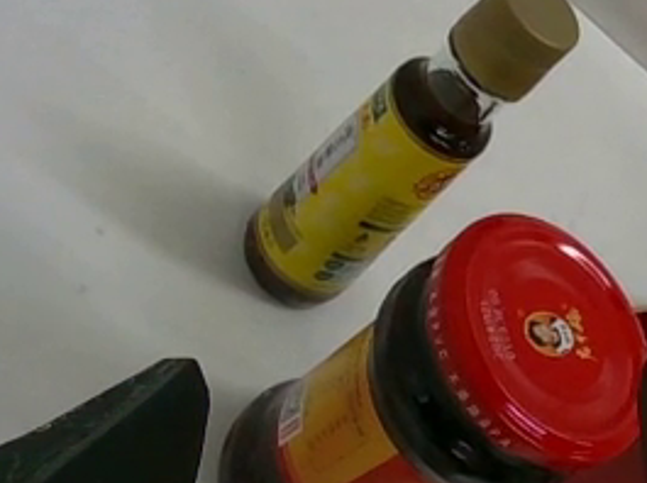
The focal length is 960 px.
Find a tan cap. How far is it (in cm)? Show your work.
Location: (518, 30)
Endpoints: (481, 0), (548, 67)
Apparent size = sqrt((548 - 481)^2 + (67 - 0)^2) = 95 px
Actual size: about 2.6 cm
Depth = focal length * actual size / apparent size = 960 * 2.6 / 95 = 26.3 cm
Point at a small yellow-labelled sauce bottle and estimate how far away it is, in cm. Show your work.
Location: (421, 128)
Endpoints: (368, 97), (451, 180)
Apparent size = sqrt((451 - 368)^2 + (180 - 97)^2) = 117 px
Actual size: about 3.6 cm
Depth = focal length * actual size / apparent size = 960 * 3.6 / 117 = 29.5 cm
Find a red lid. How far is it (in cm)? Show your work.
Location: (533, 328)
Endpoints: (467, 228), (612, 456)
Apparent size = sqrt((612 - 467)^2 + (456 - 228)^2) = 270 px
Actual size: about 6.4 cm
Depth = focal length * actual size / apparent size = 960 * 6.4 / 270 = 22.8 cm
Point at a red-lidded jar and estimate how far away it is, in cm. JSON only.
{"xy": [491, 384], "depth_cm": 21.1}
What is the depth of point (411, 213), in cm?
31.2
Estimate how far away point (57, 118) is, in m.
0.333
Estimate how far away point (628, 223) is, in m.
0.513
